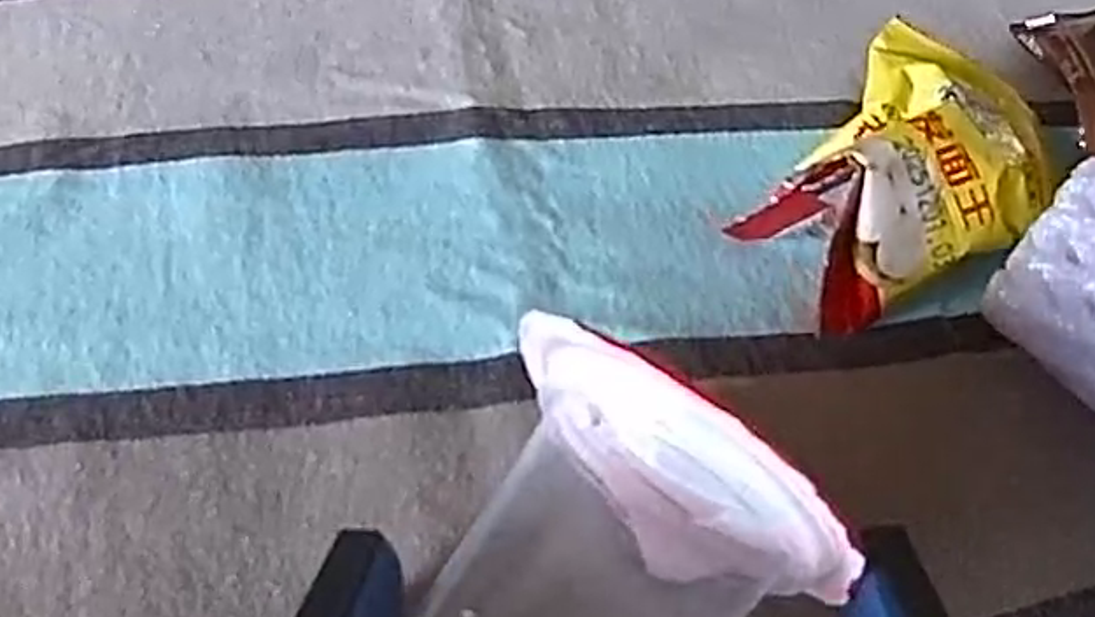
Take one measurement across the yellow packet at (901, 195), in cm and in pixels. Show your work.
Physical span ≈ 3.0 cm
Edges: (827, 138), (976, 254)
Span in the image = √((976 - 827)² + (254 - 138)²) = 189 px
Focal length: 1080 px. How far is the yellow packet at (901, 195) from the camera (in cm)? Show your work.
Distance = focal length × physical span / span in the image = 1080 × 3.0 / 189 = 17.1 cm
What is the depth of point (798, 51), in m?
0.21
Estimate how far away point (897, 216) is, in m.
0.16
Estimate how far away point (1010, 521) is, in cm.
14.8
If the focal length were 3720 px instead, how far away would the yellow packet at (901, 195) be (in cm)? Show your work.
Distance = focal length × physical span / span in the image = 3720 × 3.0 / 189 = 59.0 cm
